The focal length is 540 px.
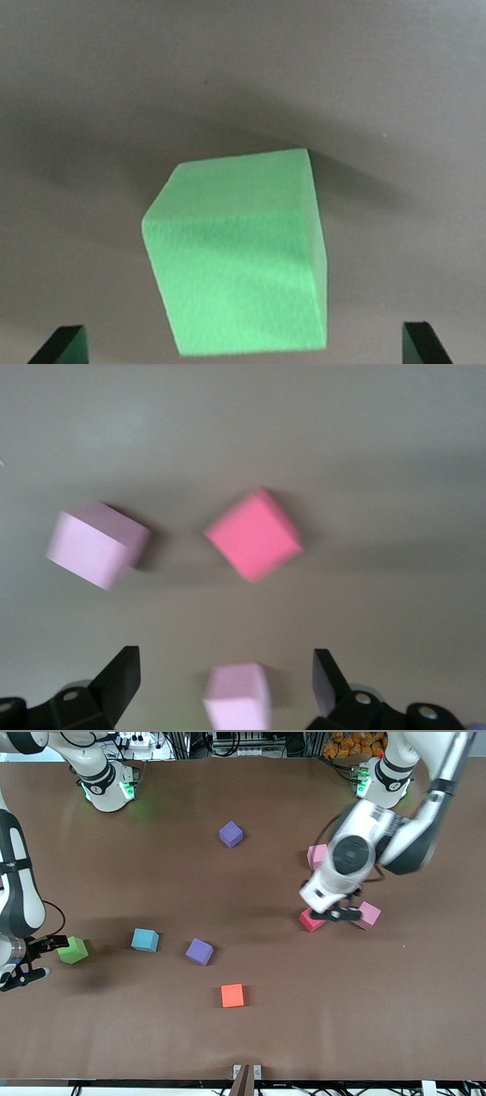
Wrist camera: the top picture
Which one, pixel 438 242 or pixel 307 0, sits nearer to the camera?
pixel 307 0

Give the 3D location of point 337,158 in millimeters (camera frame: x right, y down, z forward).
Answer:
(42, -11, 234)

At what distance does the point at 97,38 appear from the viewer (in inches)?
9.07

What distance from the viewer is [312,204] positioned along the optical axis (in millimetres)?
222

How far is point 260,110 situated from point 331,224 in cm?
6.2

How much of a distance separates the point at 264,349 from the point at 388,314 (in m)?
0.083

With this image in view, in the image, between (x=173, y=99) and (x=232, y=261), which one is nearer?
(x=232, y=261)

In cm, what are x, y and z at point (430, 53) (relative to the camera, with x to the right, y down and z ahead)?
(7.6, -5.2, 20.9)

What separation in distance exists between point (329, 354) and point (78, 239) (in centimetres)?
14.0

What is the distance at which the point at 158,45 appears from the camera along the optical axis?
0.227 meters

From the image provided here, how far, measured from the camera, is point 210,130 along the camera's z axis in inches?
9.41

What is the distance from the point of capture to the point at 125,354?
30.1cm

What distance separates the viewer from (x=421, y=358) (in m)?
0.128

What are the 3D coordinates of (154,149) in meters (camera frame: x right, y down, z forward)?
(-0.040, -0.015, 0.248)

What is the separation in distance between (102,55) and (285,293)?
0.127 meters

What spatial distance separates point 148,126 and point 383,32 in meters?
0.111

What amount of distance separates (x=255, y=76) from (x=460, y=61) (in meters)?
0.085

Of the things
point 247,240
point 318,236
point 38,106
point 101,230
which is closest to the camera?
point 247,240

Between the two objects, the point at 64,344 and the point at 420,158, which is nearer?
the point at 64,344

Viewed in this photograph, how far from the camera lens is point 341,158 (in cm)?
23.4

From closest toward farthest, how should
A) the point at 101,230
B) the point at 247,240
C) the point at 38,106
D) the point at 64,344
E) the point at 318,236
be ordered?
the point at 64,344, the point at 247,240, the point at 318,236, the point at 38,106, the point at 101,230

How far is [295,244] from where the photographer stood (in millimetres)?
189

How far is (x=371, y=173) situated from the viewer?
9.23 inches
